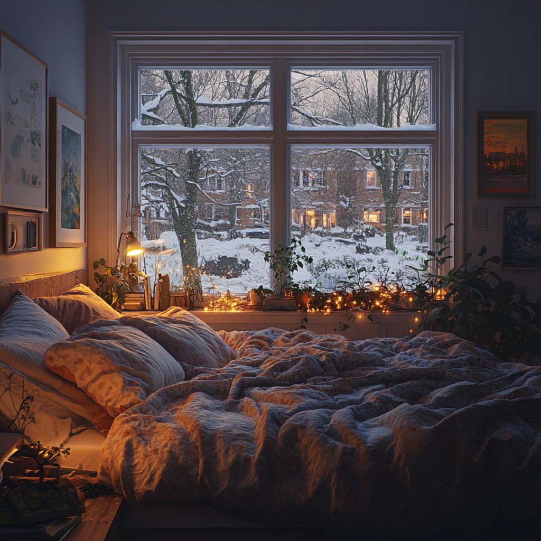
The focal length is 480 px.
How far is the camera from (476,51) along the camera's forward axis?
12.1 ft

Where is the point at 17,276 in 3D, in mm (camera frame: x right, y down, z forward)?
(-1257, 30, 2408)

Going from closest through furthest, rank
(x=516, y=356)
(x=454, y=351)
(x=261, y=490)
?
(x=261, y=490) → (x=454, y=351) → (x=516, y=356)

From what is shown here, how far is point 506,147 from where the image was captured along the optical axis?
3715 mm

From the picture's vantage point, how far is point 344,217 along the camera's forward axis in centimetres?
395

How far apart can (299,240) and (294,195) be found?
372 millimetres

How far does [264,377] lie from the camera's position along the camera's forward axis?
2008mm

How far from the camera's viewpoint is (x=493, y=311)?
3.42 m

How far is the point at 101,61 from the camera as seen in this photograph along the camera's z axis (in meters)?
3.67

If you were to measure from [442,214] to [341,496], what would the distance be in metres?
3.03

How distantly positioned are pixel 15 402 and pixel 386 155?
128 inches

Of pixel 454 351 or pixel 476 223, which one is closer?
pixel 454 351

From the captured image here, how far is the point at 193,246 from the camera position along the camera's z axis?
3936 millimetres

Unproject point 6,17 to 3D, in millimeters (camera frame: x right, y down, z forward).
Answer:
(-1257, -1205, 2309)

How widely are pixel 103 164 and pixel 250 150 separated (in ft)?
3.75

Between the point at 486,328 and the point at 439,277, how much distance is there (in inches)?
18.7

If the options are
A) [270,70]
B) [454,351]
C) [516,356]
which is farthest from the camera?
[270,70]

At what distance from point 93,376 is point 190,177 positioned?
252 centimetres

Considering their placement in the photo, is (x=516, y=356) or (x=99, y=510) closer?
(x=99, y=510)

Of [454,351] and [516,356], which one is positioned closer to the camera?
[454,351]

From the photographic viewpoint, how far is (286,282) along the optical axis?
12.4 feet

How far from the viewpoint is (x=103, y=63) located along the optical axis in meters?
3.68

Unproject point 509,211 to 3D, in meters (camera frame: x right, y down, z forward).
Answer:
(1.84, -0.46, 3.73)
